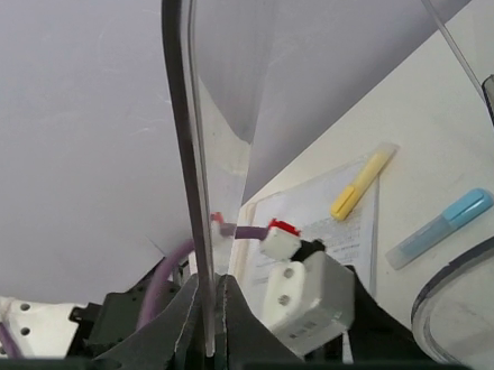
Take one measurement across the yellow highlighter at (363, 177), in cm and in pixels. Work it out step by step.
True span ≈ 12.8 cm
Endpoints: (334, 217), (390, 143)
Span in pixels = √((390 − 334)² + (217 − 143)²) = 93 px
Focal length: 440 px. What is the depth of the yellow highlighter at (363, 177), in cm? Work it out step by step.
Distance from the camera = focal length × true span ÷ span in pixels = 440 × 12.8 ÷ 93 = 60.6 cm
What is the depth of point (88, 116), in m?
0.657
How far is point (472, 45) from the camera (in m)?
0.563
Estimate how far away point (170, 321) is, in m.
0.100
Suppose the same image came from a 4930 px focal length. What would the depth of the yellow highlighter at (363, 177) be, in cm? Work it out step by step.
Distance from the camera = focal length × true span ÷ span in pixels = 4930 × 12.8 ÷ 93 = 678.5 cm
